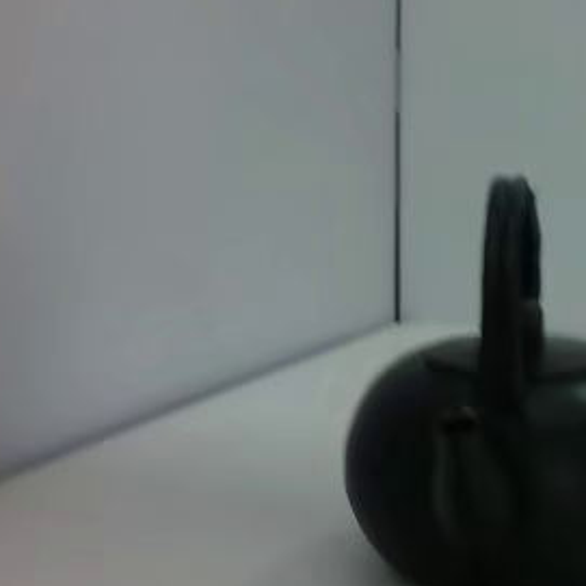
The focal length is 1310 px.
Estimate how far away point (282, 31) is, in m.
0.828
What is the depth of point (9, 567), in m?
0.538
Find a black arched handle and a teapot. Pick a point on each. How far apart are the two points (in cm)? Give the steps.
Black arched handle: at (513, 316), depth ≈ 46.3 cm
Teapot: at (522, 457), depth ≈ 45.4 cm
Gap in the image plane ≈ 4.8 cm
Depth gap = 46.3 - 45.4 = 0.9 cm
Distance = √(gap in the image plane² + depth gap²) = √(4.8² + 0.9²) = 4.9 cm
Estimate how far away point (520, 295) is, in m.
0.469
